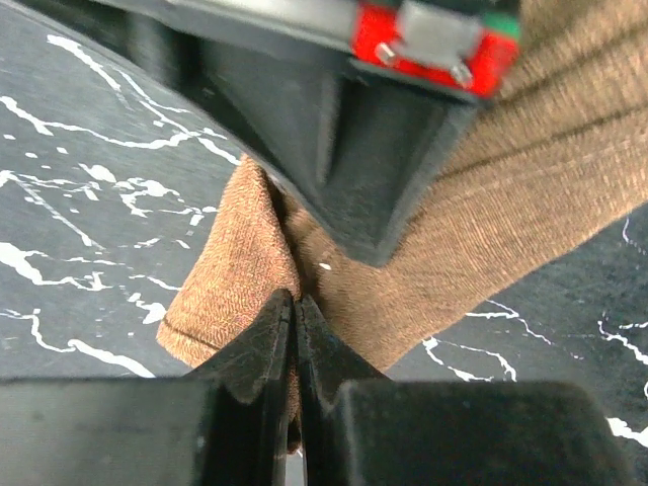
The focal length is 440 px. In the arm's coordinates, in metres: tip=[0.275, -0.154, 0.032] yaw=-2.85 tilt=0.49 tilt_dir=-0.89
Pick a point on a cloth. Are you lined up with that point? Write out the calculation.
Cloth: at (613, 115)
Going straight down, the gripper lands at: (303, 275)
Offset right in the image ≈ 0.084 m
Offset up in the image ≈ 0.063 m
Image right, in the arm's axes = (cos(yaw), sin(yaw)) = (cos(-2.85), sin(-2.85)) = (-0.958, -0.287)
Image up, in the arm's axes = (-sin(yaw), cos(yaw)) = (0.287, -0.958)
Move = offset right * image right + offset up * image up = 0.084 * (-0.958, -0.287) + 0.063 * (0.287, -0.958) = (-0.062, -0.084) m
Target = tip + move = (0.275, -0.154) + (-0.062, -0.084) = (0.213, -0.238) m
Distance to move = sqrt((-0.062)^2 + (-0.084)^2) = 0.104 m
Lined up (within 0.02 m)? 0.104 >= 0.02, so no
